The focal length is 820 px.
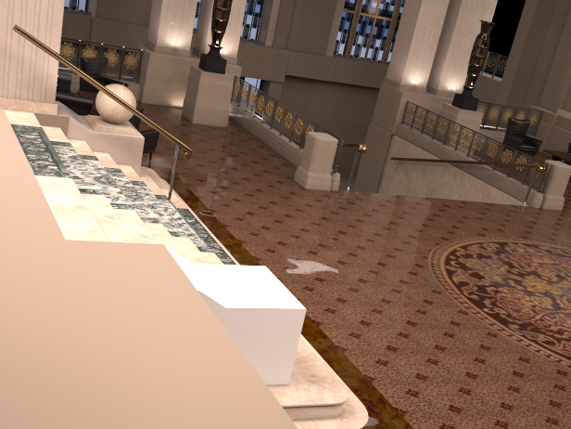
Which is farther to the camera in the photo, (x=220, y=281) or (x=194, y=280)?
(x=220, y=281)

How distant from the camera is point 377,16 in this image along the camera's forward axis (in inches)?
1046

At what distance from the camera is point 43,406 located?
391 centimetres

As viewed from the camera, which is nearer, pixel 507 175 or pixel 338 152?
pixel 338 152

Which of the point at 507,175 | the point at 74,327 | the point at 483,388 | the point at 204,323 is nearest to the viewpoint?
the point at 74,327

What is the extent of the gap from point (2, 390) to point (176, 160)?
20.1 feet

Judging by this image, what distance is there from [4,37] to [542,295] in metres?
7.08

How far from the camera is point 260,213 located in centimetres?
1111

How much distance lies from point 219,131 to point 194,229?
676 centimetres

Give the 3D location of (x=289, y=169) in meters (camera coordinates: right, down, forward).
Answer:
(0.07, -0.74, 13.81)

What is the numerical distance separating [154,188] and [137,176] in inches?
11.4

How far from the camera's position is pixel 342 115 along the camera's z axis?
26880 millimetres

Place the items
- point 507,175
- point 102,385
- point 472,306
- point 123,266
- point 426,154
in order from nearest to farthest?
point 102,385, point 123,266, point 472,306, point 507,175, point 426,154

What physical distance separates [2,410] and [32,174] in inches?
156

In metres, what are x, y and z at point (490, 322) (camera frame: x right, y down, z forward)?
(2.28, 1.20, 9.01)

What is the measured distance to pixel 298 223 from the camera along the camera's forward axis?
11.0 meters

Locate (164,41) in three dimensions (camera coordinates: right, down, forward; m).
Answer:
(-2.39, -3.39, 16.60)

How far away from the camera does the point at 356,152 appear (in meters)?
13.0

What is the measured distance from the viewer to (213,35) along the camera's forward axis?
1560 centimetres

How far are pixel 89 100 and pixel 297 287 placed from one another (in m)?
5.49

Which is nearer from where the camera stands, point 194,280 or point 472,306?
point 194,280

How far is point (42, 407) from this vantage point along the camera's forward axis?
390cm

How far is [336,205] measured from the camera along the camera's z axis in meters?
12.3
